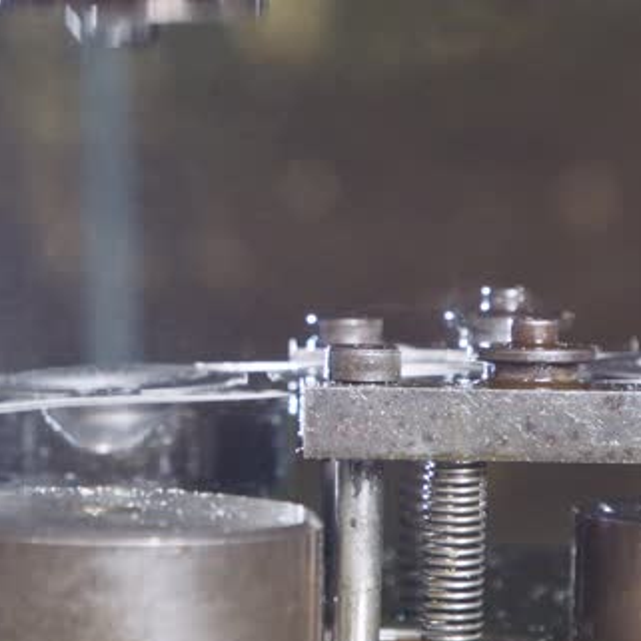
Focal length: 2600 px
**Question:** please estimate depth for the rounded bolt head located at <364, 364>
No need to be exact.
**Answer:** The image puts the rounded bolt head located at <364, 364> at a depth of 58 cm.

